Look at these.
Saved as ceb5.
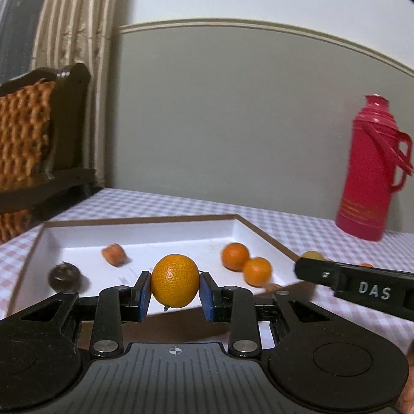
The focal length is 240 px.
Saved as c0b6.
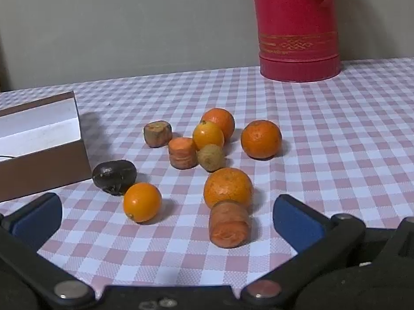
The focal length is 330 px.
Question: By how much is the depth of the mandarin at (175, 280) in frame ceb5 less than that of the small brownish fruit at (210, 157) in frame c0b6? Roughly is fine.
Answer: 16 cm.

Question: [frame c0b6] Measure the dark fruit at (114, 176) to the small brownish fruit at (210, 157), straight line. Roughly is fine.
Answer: 9 cm.

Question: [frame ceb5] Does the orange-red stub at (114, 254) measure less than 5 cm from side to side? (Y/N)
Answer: Y.

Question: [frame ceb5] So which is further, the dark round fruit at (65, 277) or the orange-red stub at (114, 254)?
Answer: The orange-red stub.

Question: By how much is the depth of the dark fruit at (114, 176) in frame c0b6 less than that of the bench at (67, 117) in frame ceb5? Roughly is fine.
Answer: 29 cm.

